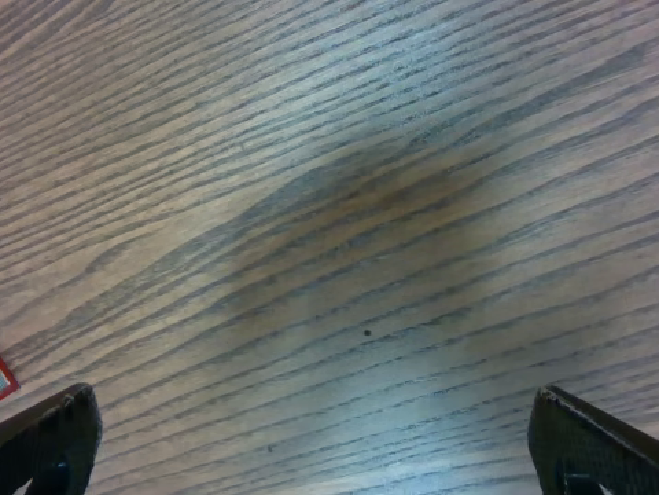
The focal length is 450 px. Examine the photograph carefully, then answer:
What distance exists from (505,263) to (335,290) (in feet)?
0.198

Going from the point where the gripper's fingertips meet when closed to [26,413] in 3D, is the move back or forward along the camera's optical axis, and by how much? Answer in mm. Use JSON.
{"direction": "back", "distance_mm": 20}

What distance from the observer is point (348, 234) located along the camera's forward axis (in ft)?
0.528

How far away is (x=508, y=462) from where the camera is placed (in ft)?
0.559

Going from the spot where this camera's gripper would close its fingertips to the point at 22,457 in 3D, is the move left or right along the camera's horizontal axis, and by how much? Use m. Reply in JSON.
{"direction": "left", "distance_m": 0.045}

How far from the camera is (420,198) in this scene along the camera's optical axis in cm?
15.5

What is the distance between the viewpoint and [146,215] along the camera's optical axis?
16.9 cm

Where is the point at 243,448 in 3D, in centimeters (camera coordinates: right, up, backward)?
(-3.6, -8.4, -18.4)

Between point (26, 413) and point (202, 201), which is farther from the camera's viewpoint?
point (202, 201)

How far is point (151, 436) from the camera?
0.189 meters

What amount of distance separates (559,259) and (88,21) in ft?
0.613

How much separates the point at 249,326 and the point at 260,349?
1.0 centimetres

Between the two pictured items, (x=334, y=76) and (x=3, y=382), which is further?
(x=3, y=382)

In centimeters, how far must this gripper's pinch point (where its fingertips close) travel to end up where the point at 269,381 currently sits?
8.6

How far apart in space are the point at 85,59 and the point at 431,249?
0.144 m

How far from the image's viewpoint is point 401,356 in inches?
6.58

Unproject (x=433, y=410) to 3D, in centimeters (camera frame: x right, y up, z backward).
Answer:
(3.9, -6.2, -17.0)

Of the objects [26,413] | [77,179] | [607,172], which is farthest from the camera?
[77,179]

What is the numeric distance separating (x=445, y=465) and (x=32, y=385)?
0.180 meters

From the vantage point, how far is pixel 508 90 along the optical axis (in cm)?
14.5

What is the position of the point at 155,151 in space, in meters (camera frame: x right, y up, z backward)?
(-0.065, 0.036, -0.164)

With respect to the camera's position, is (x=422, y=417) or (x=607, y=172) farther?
(x=422, y=417)

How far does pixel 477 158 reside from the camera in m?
0.150

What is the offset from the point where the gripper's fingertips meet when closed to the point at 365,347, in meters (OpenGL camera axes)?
(0.018, -0.003, -0.073)

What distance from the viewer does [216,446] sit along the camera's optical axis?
186 millimetres

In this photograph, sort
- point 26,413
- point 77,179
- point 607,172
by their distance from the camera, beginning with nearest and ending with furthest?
point 26,413 < point 607,172 < point 77,179

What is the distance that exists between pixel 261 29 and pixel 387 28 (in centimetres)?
4.3
